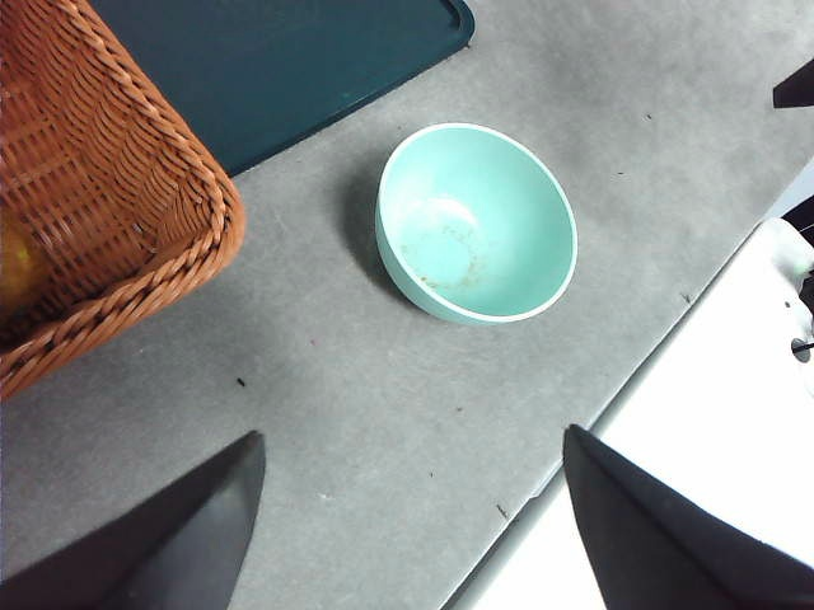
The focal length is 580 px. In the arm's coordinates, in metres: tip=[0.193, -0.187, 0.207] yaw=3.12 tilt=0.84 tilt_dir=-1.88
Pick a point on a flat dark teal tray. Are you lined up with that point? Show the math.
Flat dark teal tray: pixel (294, 65)
Spot straight below the gripper: (305, 518)
Gap right in the image ≈ -0.030 m
Gap up in the image ≈ 0.267 m
Image right, in the arm's axes = (cos(yaw), sin(yaw)) = (cos(3.12), sin(3.12)) = (-1.000, 0.022)
Image up, in the arm's axes = (-sin(yaw), cos(yaw)) = (-0.022, -1.000)
Move = gap right · image right + gap up · image up = -0.030 · (-1.000, 0.022) + 0.267 · (-0.022, -1.000) = (0.024, -0.268) m
New position = tip + move = (0.193, -0.187) + (0.024, -0.268) = (0.217, -0.455) m
Distance to move = √(0.024² + (-0.268)²) = 0.269 m
Lined up (within 0.02 m)? 0.269 ≥ 0.02, so no
